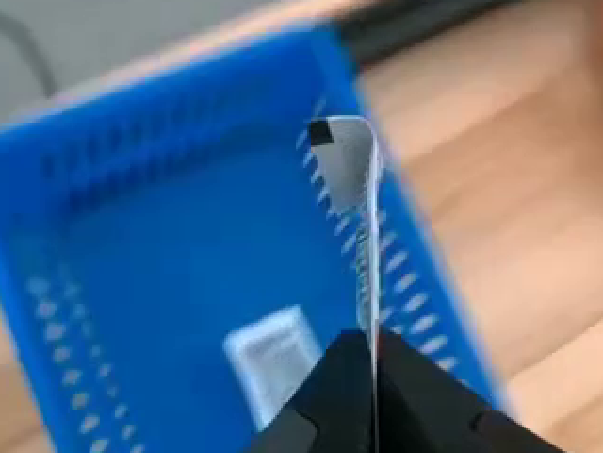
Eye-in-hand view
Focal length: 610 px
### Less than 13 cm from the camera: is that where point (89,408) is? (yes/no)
No

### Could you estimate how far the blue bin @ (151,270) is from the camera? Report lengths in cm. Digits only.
21.6

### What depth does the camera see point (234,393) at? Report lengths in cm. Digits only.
21.0

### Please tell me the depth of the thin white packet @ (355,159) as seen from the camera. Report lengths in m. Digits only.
0.100

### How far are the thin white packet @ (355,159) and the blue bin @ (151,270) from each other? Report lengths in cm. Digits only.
13.4

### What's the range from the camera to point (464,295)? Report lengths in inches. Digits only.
9.1

